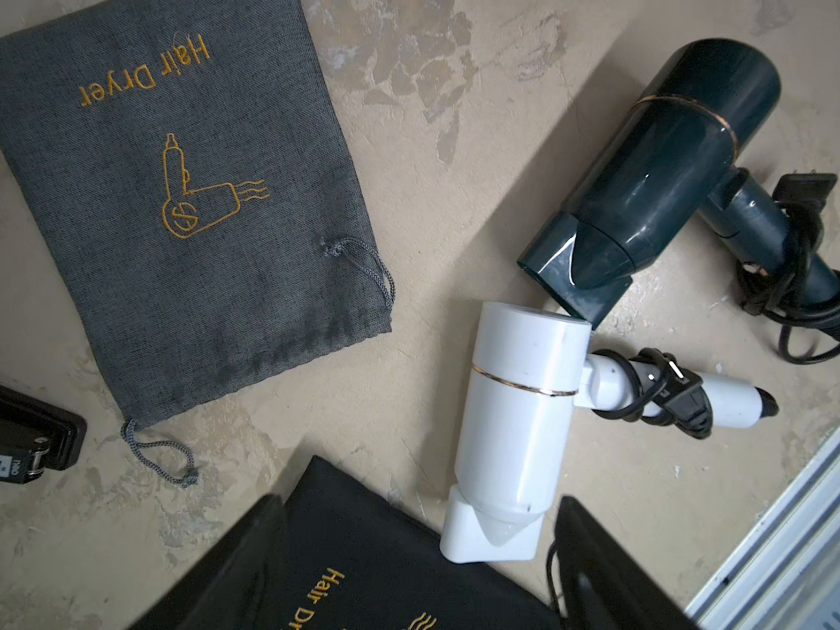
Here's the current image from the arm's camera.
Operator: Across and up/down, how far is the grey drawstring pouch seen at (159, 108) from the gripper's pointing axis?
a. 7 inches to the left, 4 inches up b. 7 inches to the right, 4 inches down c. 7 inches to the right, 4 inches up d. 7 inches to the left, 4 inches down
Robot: a
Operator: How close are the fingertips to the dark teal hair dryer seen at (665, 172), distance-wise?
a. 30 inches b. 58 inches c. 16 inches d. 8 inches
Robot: d
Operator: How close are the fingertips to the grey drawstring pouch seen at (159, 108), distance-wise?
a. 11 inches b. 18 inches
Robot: a
